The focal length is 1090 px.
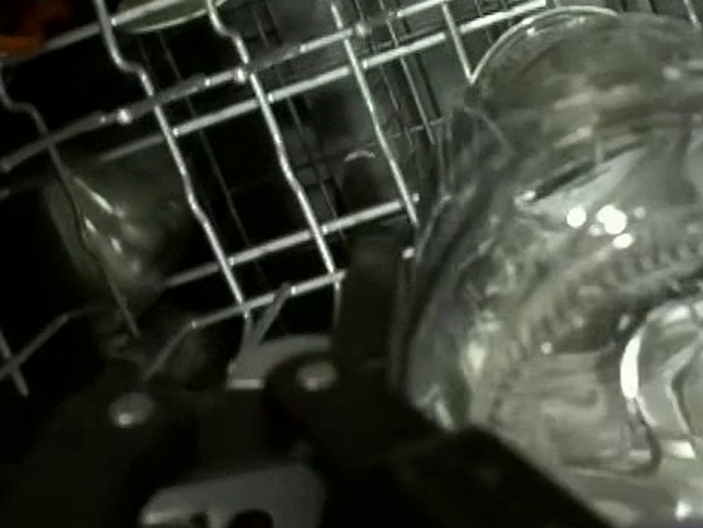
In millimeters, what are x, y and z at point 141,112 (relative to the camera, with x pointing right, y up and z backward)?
(-82, 61, -440)

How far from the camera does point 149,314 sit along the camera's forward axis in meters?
0.78

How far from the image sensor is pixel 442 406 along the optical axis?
13.5cm

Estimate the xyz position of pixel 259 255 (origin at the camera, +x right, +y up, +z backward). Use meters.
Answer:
(-0.037, 0.004, -0.457)

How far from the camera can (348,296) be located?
14.0cm

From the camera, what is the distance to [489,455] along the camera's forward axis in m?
0.10

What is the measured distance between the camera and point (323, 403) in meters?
0.12

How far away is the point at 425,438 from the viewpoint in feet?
0.34

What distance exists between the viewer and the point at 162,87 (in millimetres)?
455

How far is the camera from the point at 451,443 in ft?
0.33

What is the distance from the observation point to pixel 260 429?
119 millimetres
